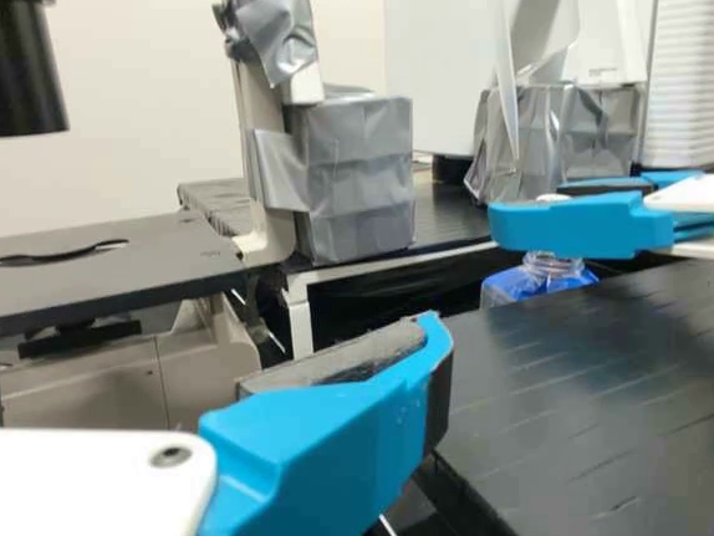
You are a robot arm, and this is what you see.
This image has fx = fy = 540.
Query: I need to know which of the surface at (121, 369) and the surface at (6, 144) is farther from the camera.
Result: The surface at (6, 144)
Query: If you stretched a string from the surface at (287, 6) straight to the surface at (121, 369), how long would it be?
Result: Approx. 9.5 inches
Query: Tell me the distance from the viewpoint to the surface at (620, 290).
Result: Approx. 12.4 inches
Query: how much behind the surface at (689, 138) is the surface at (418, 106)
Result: Approx. 7.9 inches
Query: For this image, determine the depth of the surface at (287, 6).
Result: Approx. 12.8 inches
